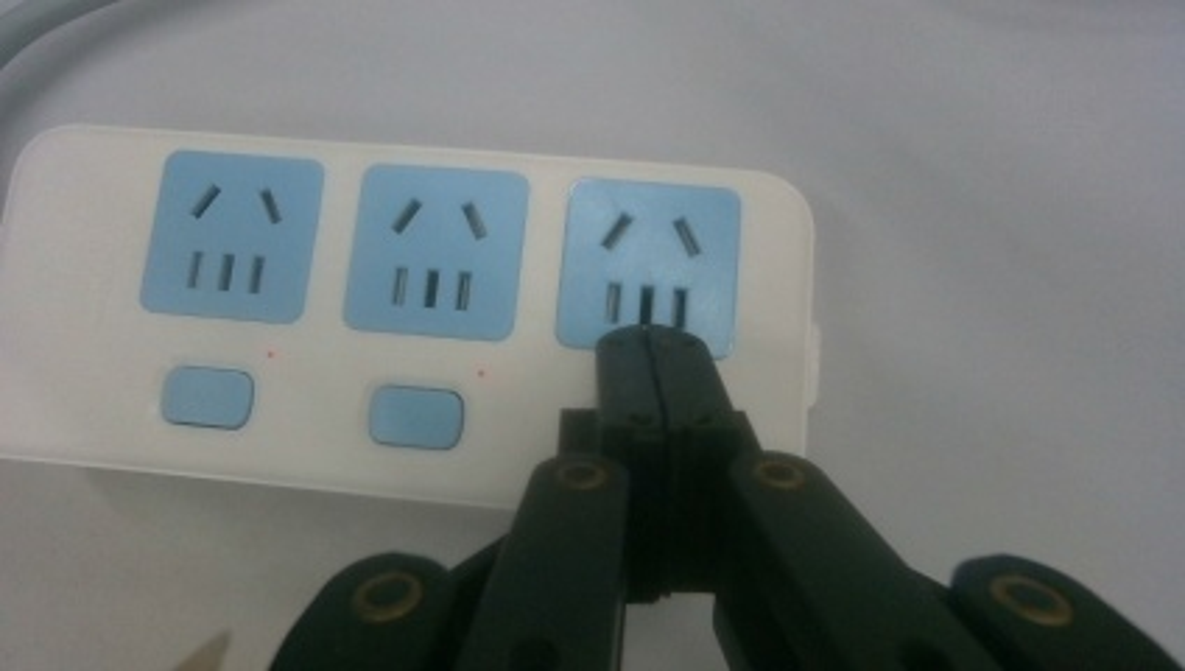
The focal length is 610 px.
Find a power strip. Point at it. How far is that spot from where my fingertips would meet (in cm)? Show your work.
Where the fingertips would meet: at (639, 370), depth ~ 11.2 cm
Power strip: at (311, 314), depth ~ 11.9 cm
Forward = object depth - fingertip depth = 11.9 - 11.2 = 0.7 cm
Right of the fingertips ~ -6.4 cm
Down from the fingertips ~ -1.1 cm
Distance = sqrt(forward**2 + right**2 + down**2) = sqrt(0.7**2 + (-6.4)**2 + (-1.1)**2) = 6.5 cm
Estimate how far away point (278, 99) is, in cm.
15.8
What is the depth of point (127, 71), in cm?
16.0
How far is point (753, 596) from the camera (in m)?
0.066
